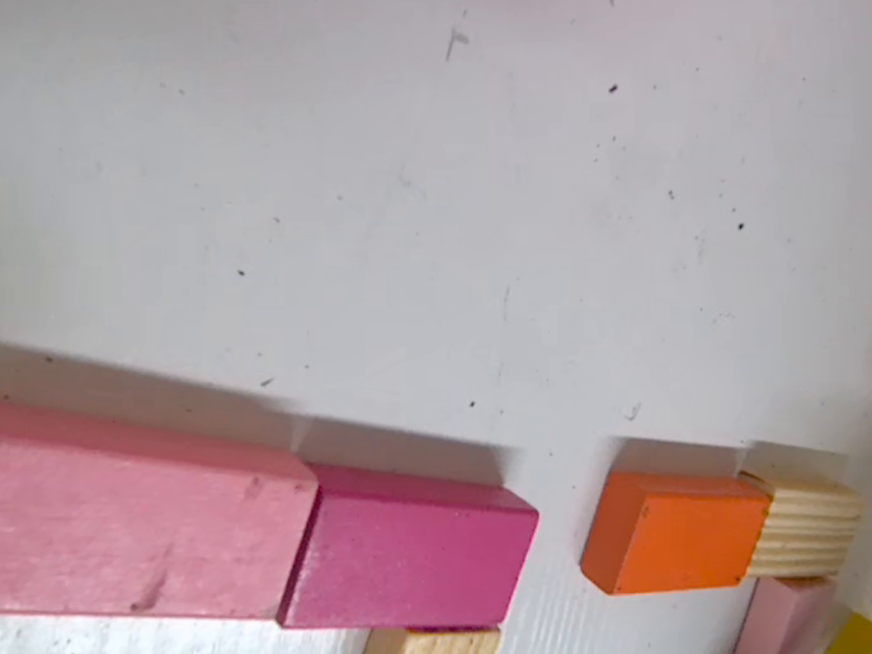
Jaw opening for the orange block @ (678,527)? [mm] Format: JSON
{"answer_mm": 33}
How far would I have to move to get from the light pink block @ (787,612) to the orange block @ (678,527) in a straight line? [mm] Format: JSON
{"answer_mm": 86}
